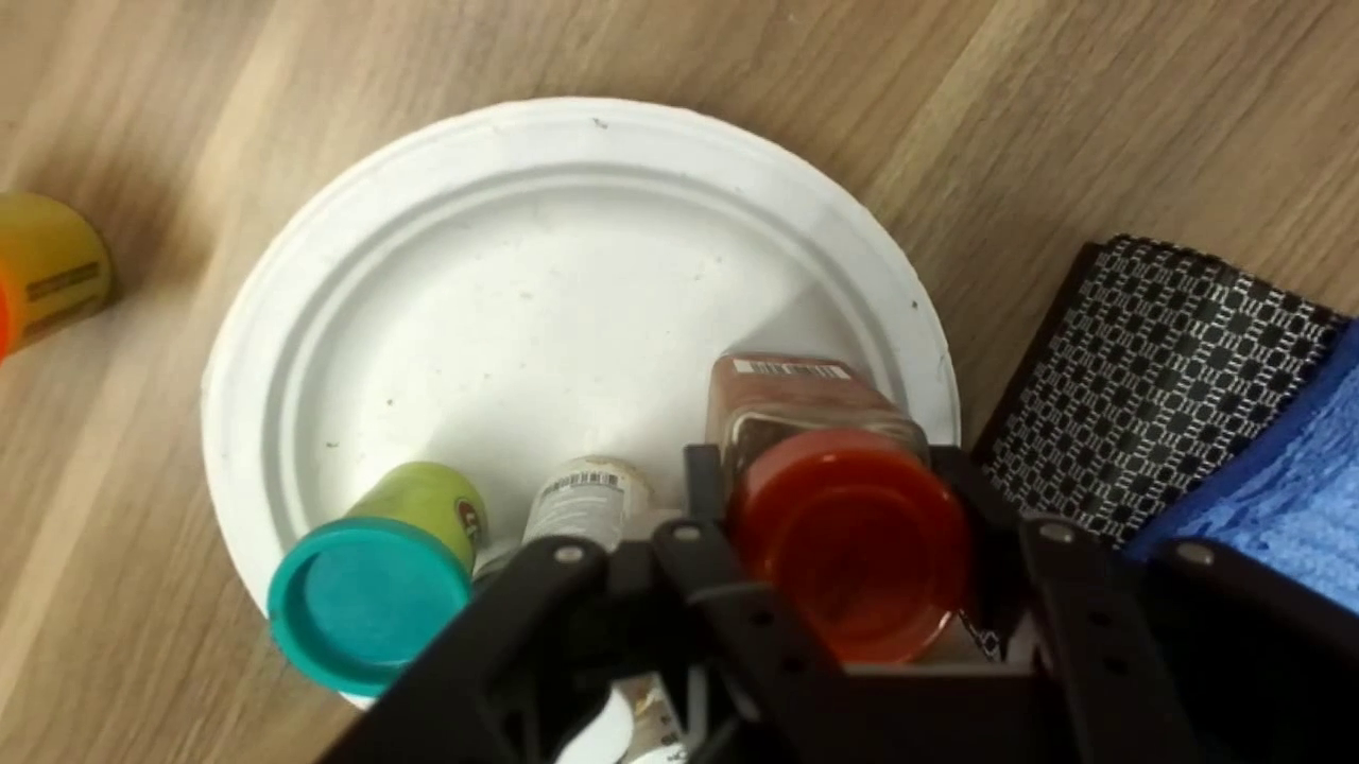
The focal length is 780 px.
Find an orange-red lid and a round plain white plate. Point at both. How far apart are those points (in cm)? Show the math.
Orange-red lid: pixel (846, 516), depth ~ 13.6 cm
Round plain white plate: pixel (497, 300), depth ~ 22.6 cm
Offset across the image ~ 9.5 cm
Depth offset = 22.6 - 13.6 = 9.0 cm
Total distance = sqrt(offset across the image**2 + depth offset**2) = sqrt(9.5**2 + 9.0**2) = 13.1 cm
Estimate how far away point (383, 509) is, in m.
0.21
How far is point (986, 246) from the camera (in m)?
0.23
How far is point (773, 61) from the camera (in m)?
0.21
